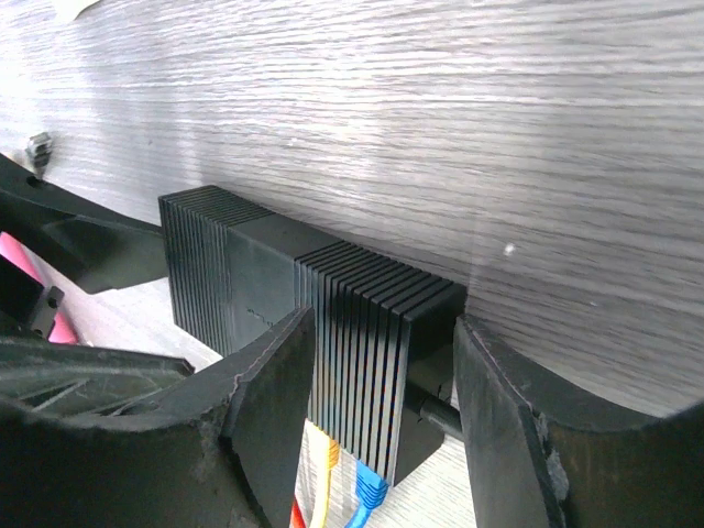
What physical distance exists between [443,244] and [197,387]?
8.7 centimetres

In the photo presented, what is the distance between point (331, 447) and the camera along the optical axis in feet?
0.713

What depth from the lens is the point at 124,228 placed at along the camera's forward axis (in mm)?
227

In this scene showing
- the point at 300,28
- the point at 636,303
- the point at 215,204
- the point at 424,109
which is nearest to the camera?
the point at 636,303

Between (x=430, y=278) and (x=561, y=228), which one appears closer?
(x=561, y=228)

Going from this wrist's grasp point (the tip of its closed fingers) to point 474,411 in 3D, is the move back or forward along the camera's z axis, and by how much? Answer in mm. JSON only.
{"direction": "back", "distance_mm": 41}

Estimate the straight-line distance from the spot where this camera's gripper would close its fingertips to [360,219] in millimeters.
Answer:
40

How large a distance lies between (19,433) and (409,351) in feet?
0.339

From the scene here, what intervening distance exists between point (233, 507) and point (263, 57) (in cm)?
15.7

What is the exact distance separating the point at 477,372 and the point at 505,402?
24 mm

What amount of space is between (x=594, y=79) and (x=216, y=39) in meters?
0.154

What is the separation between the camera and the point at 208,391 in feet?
0.278

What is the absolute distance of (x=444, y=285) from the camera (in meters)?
0.147

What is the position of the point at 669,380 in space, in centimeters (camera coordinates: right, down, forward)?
(7.9, 2.9, 11.1)

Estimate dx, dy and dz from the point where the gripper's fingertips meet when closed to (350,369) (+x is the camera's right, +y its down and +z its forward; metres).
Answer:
(-0.009, 0.016, 0.001)

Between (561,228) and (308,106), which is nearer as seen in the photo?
(561,228)

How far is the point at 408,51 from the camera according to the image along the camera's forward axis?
13.7 centimetres

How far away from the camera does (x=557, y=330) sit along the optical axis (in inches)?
5.07

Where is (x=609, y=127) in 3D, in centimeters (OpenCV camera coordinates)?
(6.0, -3.2, 10.5)

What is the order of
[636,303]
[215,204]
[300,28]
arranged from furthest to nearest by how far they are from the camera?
[215,204] → [300,28] → [636,303]

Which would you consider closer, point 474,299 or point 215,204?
point 474,299

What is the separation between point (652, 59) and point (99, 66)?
0.940 feet

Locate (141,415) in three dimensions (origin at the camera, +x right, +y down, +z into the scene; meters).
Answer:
(-0.030, 0.021, 0.069)

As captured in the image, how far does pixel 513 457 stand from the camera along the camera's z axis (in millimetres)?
75

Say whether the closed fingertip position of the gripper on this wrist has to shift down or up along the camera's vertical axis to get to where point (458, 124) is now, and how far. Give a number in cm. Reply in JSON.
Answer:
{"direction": "up", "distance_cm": 5.7}

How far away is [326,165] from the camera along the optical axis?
0.175m

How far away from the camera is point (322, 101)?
0.167m
